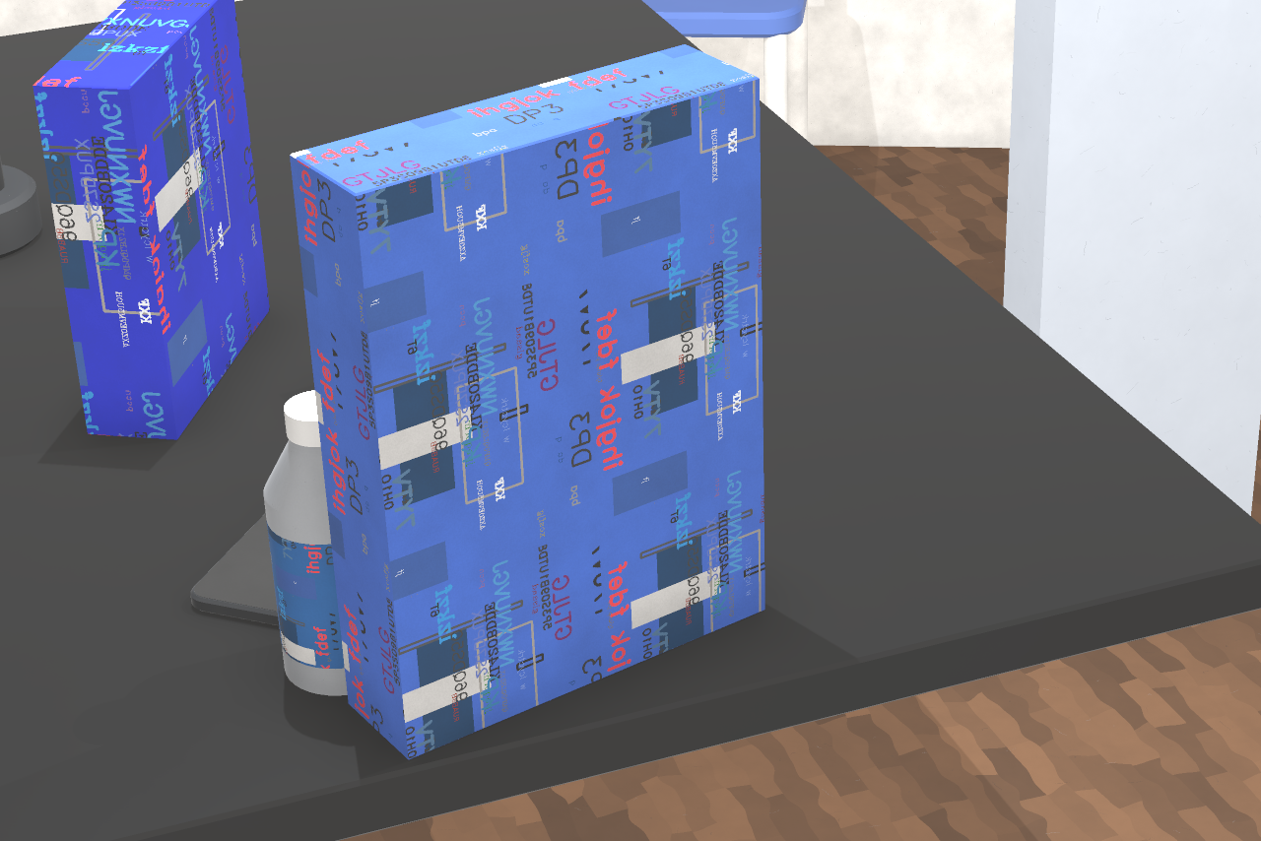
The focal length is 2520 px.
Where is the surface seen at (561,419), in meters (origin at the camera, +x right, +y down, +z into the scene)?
(-0.030, -0.001, 1.093)

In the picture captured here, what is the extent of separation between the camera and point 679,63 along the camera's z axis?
43.37 inches

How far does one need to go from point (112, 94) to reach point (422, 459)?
0.35 metres

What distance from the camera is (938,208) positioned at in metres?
3.50

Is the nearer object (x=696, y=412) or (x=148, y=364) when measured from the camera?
(x=696, y=412)

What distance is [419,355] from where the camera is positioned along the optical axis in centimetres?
103.5

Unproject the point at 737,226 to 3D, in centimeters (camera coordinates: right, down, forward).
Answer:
(4.7, -8.6, 110.9)

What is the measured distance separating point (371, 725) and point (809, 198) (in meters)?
0.63

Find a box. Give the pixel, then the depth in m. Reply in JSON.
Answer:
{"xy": [538, 386], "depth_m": 1.078}

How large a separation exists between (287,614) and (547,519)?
0.447 ft

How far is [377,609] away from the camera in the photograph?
3.589ft

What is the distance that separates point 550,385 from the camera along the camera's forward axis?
1082 millimetres

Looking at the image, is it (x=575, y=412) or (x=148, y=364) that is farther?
(x=148, y=364)

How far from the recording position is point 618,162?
105.7 centimetres

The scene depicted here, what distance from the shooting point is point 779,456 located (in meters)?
1.35

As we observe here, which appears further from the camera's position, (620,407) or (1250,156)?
(1250,156)

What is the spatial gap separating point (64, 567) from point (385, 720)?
23.8 cm

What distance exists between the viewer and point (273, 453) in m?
1.37
